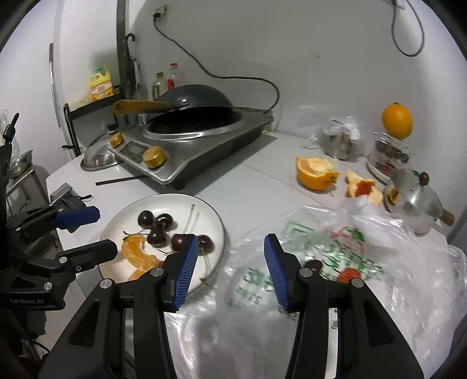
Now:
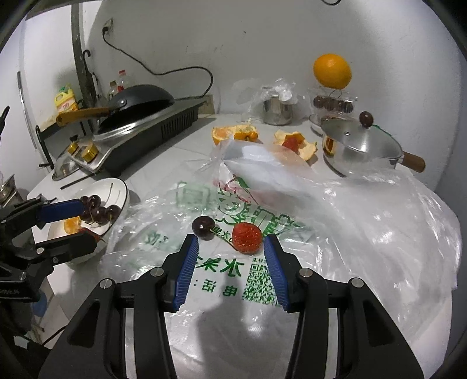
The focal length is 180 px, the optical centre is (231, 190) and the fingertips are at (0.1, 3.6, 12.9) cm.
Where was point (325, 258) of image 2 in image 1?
[399, 297]
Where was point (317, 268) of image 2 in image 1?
[393, 304]
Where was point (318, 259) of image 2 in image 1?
[394, 297]
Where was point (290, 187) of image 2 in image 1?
[390, 244]
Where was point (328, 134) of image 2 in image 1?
[395, 186]
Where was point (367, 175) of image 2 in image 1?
[418, 228]
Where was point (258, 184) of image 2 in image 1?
[373, 240]
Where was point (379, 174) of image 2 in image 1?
[426, 228]
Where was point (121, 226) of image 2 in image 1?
[232, 268]
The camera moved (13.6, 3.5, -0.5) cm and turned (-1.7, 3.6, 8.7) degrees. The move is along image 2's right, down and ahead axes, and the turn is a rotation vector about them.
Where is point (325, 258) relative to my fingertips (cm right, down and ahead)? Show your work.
In image 1: (399, 297)
Lens distortion: too large to triangulate
Depth by eye ≈ 14.4 cm
Right of the camera ≈ 8.8 cm
Down from the camera ≈ 6.3 cm
From the fingertips = (right, down, depth) - fingertips = (8.8, 6.3, 14.4) - (0.1, 3.6, 12.9) = (8.7, 2.7, 1.5) cm
Between the fingers? no
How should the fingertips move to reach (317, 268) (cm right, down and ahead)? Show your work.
In image 1: (393, 304)
Lens distortion: too large to triangulate
Depth by eye ≈ 14.5 cm
Right of the camera ≈ 8.2 cm
Down from the camera ≈ 7.3 cm
From the fingertips = (right, down, depth) - fingertips = (8.2, 7.3, 14.5) - (0.1, 3.6, 12.9) = (8.1, 3.7, 1.6) cm
Between the fingers? no
